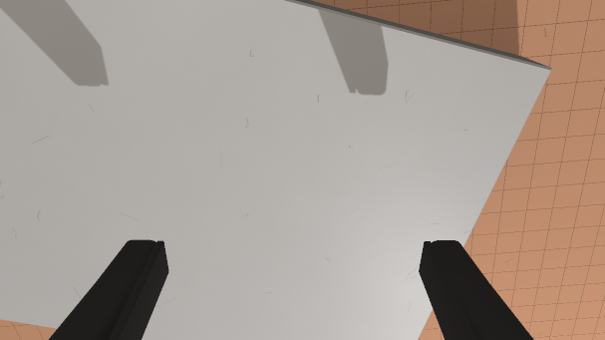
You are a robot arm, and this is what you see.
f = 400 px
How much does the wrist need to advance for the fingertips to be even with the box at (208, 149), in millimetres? 43 mm
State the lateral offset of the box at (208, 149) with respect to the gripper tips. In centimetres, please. Left 3.3 cm
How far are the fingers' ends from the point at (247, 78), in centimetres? 6.4 cm
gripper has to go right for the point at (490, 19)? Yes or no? Yes
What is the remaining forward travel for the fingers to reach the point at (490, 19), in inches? 2.7 in
